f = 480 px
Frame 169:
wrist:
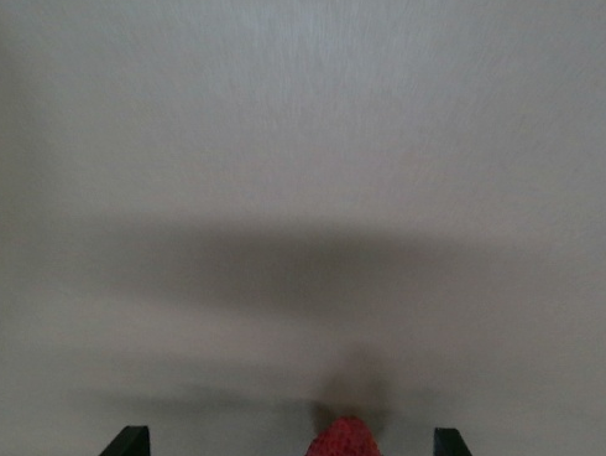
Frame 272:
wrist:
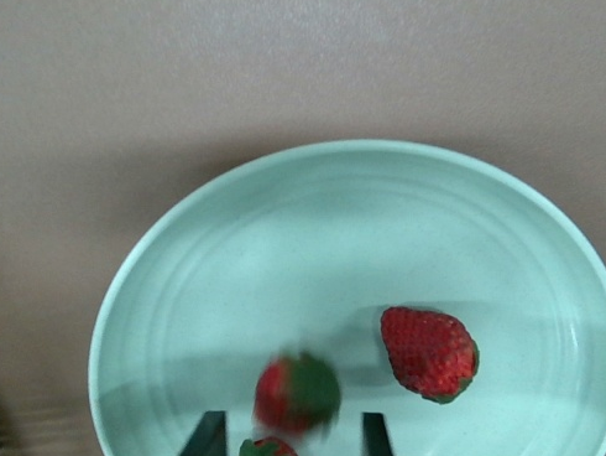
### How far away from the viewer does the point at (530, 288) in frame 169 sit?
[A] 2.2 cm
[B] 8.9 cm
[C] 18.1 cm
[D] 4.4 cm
[C]

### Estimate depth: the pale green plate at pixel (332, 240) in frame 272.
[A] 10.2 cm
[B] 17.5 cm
[B]

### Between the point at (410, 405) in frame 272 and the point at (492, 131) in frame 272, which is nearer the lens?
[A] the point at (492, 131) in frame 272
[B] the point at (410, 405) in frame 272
[A]

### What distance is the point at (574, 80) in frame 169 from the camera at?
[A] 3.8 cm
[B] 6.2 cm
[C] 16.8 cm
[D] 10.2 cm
[C]

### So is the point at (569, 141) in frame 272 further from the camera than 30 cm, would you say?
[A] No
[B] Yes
[A]

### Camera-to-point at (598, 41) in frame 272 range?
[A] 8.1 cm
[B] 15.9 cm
[B]

